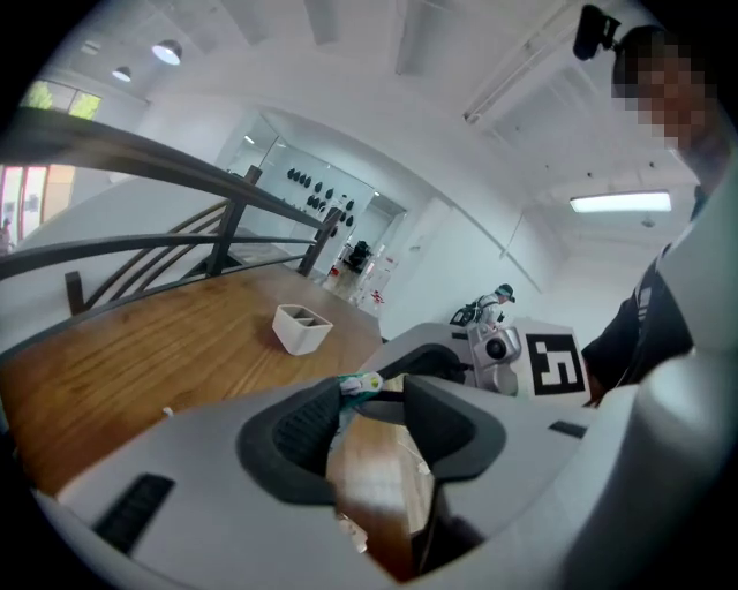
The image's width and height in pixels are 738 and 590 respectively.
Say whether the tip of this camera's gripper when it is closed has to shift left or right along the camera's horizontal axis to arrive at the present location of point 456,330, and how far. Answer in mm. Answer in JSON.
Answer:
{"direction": "right", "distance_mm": 74}

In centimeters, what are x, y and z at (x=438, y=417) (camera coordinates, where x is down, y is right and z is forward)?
(6.2, 3.4, 7.1)

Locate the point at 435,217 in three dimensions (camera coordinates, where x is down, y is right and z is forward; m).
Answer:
(-1.165, 1.037, 2.524)

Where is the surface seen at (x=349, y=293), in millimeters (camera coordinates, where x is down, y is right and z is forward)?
(56, -438, 3830)

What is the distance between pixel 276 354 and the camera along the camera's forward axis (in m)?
0.339

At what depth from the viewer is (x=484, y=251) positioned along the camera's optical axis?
2.127 m

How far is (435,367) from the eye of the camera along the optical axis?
15.7cm

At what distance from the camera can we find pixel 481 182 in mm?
1863

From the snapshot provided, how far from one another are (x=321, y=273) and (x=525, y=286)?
3.991 meters

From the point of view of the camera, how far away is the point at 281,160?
10.689 ft

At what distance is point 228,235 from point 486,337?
2.705 feet

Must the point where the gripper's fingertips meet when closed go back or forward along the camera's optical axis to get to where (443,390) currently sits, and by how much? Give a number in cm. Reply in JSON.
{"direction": "back", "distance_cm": 3.4}

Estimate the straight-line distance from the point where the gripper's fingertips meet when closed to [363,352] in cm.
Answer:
46.5

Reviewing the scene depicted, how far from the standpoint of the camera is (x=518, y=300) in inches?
91.75

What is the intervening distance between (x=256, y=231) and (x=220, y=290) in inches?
167.88

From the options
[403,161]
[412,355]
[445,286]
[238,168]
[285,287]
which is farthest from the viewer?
[238,168]

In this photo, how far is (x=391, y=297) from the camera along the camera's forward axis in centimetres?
245.4

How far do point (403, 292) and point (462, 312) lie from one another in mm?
958

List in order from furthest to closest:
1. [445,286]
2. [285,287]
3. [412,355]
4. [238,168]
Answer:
[238,168] > [445,286] > [285,287] > [412,355]

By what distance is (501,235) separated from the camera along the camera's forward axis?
2046 mm

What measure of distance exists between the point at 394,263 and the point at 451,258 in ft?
3.963

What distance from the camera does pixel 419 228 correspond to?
3096mm

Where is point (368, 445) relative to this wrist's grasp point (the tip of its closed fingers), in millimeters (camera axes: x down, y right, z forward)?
(226, -10, 141)

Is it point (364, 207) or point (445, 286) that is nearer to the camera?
point (445, 286)

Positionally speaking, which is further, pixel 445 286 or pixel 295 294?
pixel 445 286

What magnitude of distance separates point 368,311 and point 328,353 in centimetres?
199.0

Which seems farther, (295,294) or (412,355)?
(295,294)
